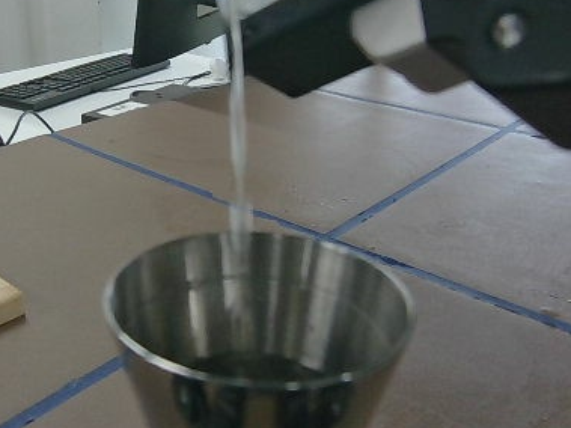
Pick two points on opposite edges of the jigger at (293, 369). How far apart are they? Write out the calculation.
Actual size ≈ 7.7 cm
Endpoints: (125, 369), (390, 369)
Size in pixels = 390 - 125 = 265 px
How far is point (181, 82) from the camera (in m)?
1.471
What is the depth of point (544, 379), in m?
0.415
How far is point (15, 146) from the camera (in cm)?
80.6
